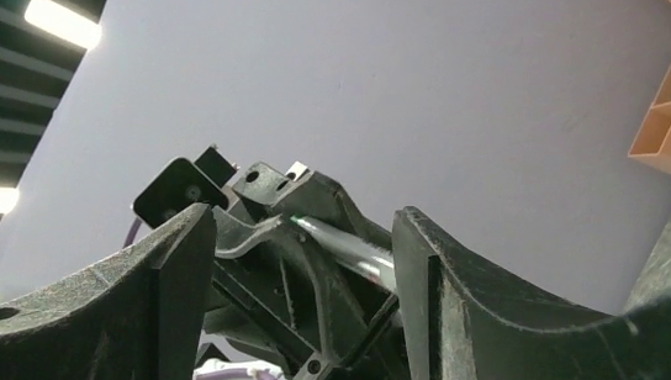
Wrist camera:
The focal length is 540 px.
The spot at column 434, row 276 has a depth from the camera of 9.6 centimetres.
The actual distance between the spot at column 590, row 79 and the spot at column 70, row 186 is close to 78.0 centimetres.
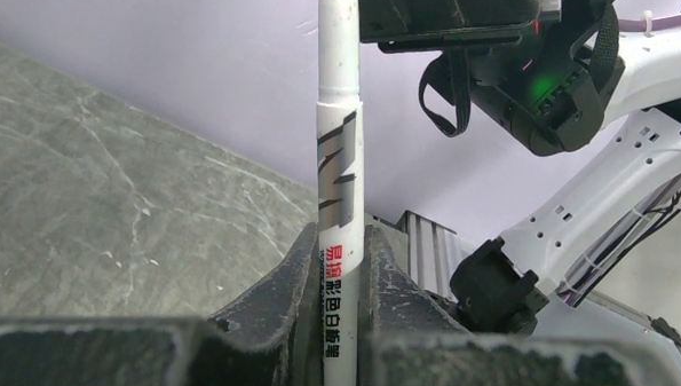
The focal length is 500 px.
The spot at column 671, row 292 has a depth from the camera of 101.5 centimetres.
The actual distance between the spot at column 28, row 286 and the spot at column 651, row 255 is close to 105.9 centimetres.
